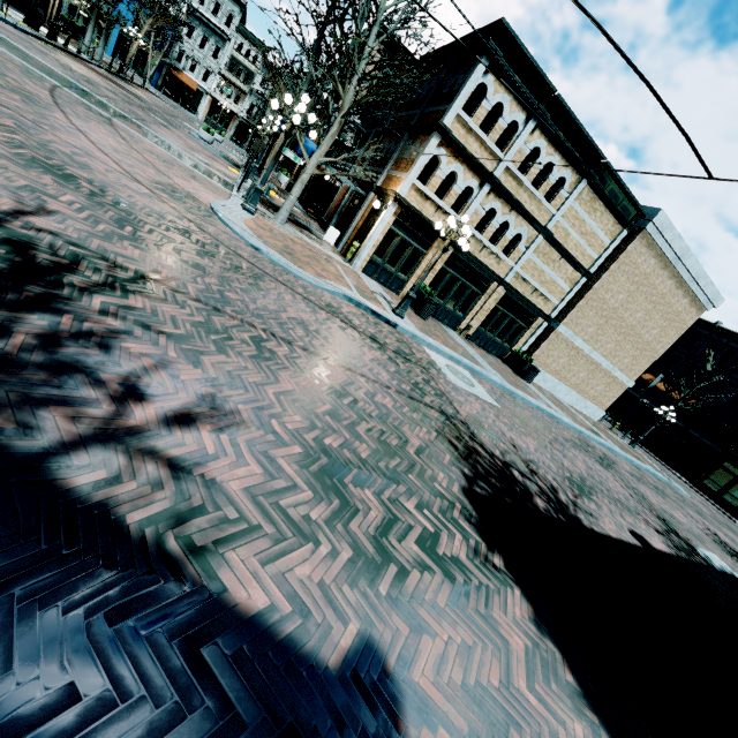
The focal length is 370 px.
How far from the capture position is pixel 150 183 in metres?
8.12

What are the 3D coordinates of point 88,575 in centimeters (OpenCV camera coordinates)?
(-131, 97, 172)

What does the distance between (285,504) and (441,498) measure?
212 cm

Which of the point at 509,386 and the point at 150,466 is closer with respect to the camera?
the point at 150,466

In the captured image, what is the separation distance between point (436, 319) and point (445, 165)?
674 cm

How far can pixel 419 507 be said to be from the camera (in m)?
3.82

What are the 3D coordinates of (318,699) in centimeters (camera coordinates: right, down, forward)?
(-25, 167, 186)

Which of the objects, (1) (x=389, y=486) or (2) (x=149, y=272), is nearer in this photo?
(1) (x=389, y=486)

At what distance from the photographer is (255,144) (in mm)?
12938

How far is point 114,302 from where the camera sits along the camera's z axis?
3.65 meters

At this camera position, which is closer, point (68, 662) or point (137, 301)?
point (68, 662)

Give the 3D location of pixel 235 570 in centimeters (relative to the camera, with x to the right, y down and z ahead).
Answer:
(-78, 117, 215)

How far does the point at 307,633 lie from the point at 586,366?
82.5 feet

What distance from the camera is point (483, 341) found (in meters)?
20.0

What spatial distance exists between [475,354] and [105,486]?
50.6ft

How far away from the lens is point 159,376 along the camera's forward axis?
3146 mm

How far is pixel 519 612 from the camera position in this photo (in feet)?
11.1

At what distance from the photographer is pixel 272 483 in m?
2.89

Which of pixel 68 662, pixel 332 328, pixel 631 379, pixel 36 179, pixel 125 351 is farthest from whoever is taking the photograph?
pixel 631 379

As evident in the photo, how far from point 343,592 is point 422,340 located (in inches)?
374

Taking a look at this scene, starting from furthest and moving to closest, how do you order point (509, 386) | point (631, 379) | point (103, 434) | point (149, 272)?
point (631, 379) > point (509, 386) > point (149, 272) > point (103, 434)

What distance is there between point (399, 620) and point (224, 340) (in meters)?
3.32

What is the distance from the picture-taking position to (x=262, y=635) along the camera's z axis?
1.95 m
